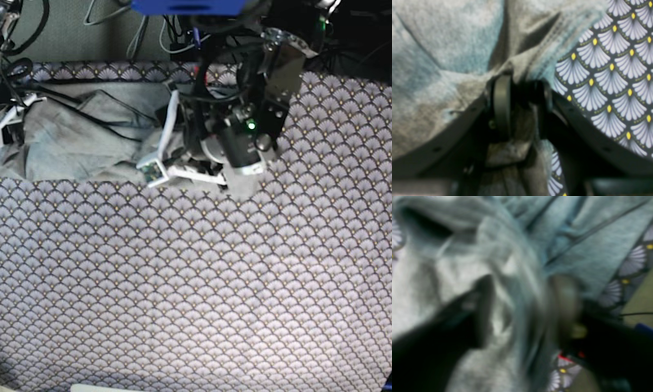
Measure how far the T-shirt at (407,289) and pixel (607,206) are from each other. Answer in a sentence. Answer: My estimate is 7.4 inches.
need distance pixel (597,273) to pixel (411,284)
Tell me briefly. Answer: approx 6.6 inches
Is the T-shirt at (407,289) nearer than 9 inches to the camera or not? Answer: yes
